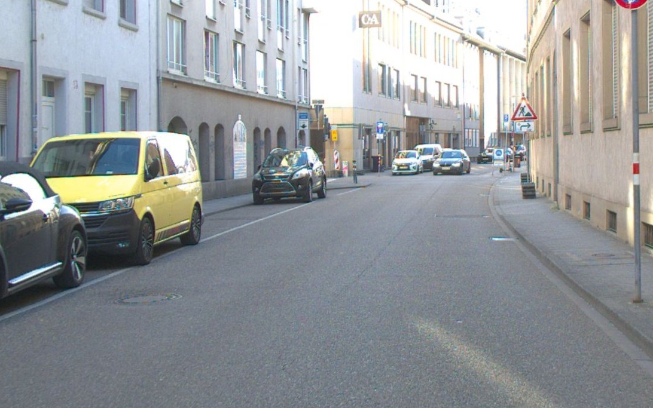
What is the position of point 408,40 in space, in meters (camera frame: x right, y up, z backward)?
(6.32, 12.06, -74.28)

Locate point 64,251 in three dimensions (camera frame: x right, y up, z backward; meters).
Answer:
(-2.90, -0.49, -11.16)

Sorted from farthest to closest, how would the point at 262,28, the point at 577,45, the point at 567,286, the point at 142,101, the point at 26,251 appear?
the point at 262,28
the point at 142,101
the point at 577,45
the point at 567,286
the point at 26,251

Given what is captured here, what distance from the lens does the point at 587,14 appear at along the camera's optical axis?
60.8 ft

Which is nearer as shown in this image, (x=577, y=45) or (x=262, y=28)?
(x=577, y=45)

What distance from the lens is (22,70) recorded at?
60.2 ft

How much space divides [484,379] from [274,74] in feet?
112

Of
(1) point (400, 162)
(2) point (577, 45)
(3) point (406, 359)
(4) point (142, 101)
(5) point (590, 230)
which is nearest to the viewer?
(3) point (406, 359)

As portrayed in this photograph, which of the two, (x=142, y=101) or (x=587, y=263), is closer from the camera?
(x=587, y=263)

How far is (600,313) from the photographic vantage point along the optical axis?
30.8 feet

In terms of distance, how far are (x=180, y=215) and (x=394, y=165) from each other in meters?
45.5

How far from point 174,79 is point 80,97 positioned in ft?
20.9

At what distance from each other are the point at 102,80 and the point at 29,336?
1430 cm

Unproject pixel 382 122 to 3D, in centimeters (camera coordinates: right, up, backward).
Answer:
(335, 465, -5753)

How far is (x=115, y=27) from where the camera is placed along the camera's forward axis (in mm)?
23189

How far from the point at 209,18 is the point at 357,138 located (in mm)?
28955

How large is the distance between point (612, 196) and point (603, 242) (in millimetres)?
1442

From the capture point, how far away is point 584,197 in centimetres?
1947

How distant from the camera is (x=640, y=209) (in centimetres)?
1375

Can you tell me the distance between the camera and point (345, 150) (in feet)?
194

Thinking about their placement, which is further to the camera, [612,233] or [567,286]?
[612,233]

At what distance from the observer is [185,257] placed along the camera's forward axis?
15.5 metres

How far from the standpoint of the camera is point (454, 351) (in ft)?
24.6
